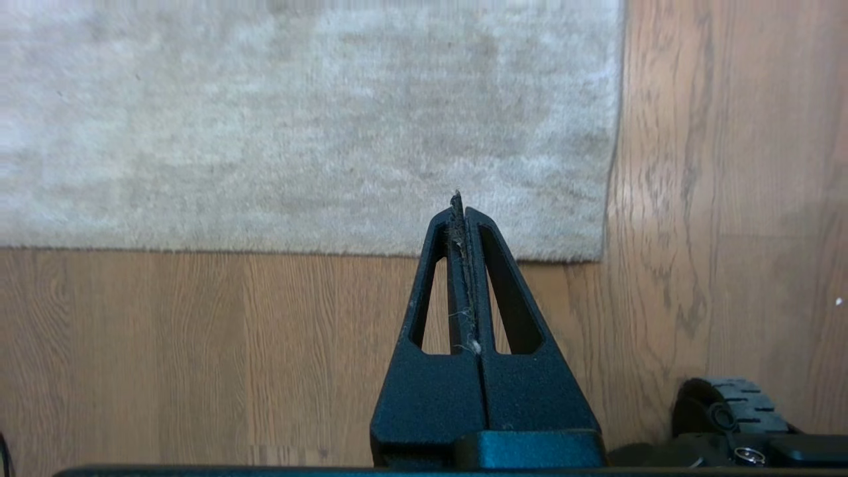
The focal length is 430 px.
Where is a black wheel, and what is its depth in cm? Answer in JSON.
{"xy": [723, 405], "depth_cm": 42.2}
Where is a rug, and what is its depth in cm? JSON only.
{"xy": [269, 126], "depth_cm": 57.2}
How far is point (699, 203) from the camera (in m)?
0.560
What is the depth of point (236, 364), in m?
0.610
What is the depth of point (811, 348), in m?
0.566
